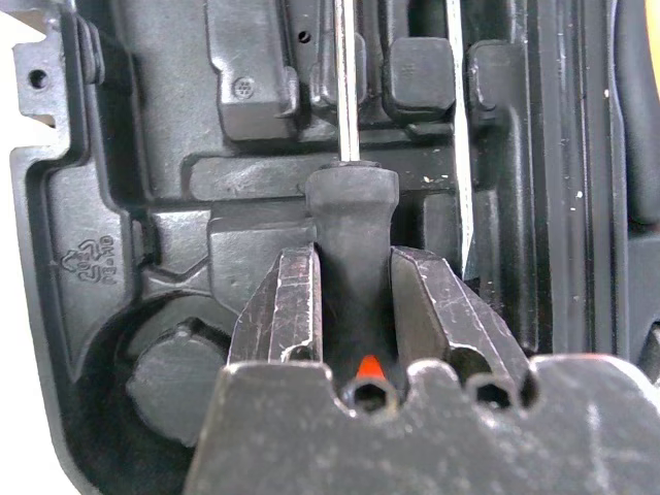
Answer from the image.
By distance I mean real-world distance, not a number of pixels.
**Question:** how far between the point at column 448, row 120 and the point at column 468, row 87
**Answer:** about 10 mm

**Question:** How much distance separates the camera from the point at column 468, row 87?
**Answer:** about 112 mm

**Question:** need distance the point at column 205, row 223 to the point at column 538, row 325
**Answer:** about 98 mm

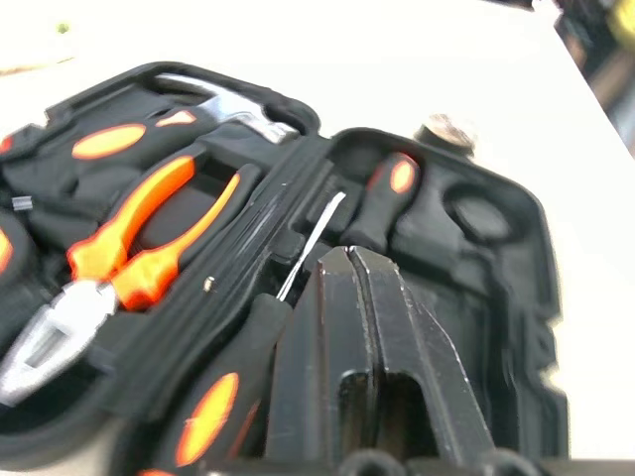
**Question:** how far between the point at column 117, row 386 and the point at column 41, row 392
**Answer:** about 27 mm

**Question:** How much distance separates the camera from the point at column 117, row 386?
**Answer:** about 127 mm

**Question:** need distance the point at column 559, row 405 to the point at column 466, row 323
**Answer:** about 49 mm

